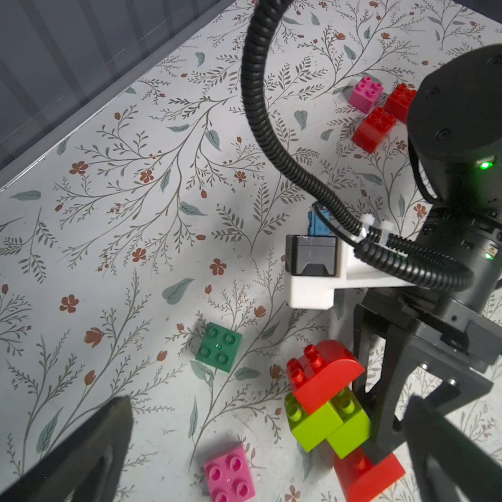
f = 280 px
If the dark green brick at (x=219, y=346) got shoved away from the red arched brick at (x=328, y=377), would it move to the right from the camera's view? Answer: no
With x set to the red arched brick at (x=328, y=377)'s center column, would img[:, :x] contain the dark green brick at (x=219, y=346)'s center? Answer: yes
